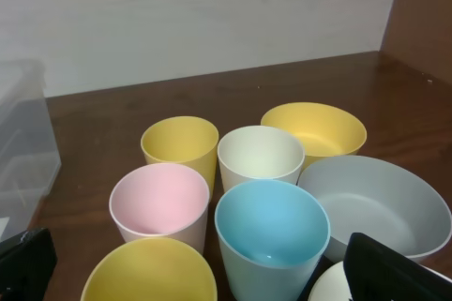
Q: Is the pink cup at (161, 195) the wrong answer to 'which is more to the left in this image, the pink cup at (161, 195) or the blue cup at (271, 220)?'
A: No.
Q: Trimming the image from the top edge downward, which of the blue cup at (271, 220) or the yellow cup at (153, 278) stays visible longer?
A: The yellow cup.
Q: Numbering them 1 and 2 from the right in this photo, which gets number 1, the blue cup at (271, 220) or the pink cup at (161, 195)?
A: The blue cup.
